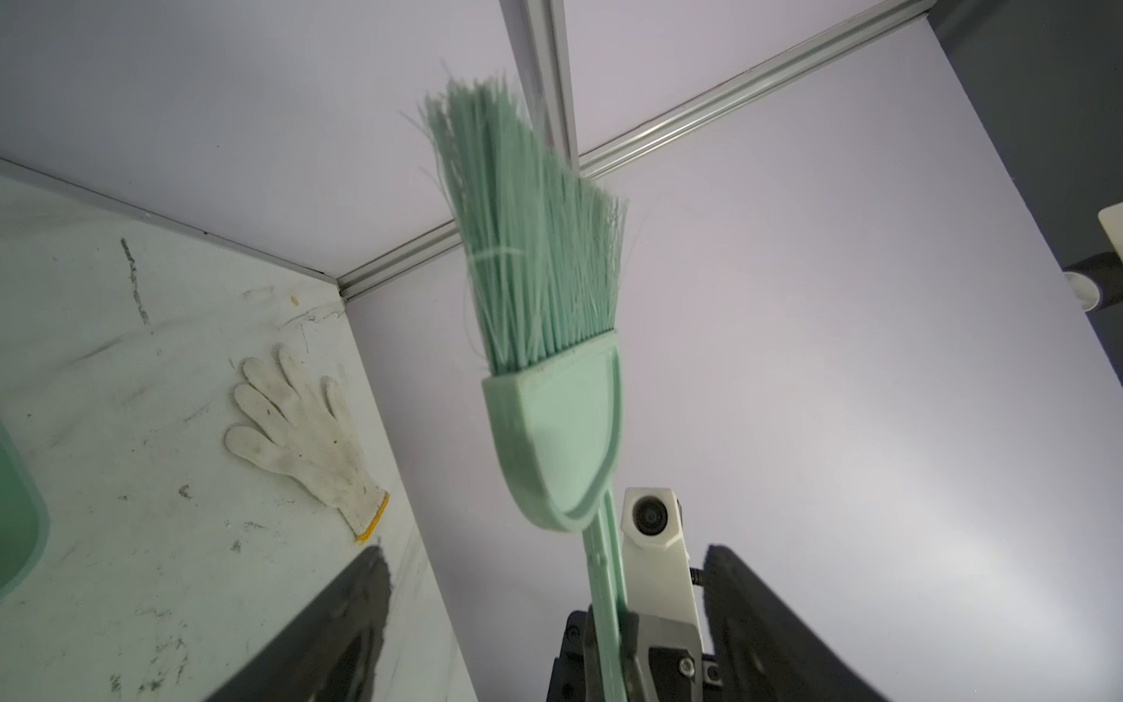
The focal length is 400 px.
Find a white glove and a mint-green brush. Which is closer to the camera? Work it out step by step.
White glove: at (310, 449), depth: about 41.3 cm
Mint-green brush: at (540, 223), depth: about 10.4 cm
Compare the depths: 10.4 < 41.3
Closer to the camera: mint-green brush
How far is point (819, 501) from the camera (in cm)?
57.1
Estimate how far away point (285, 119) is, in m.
0.348
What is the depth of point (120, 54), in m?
0.256
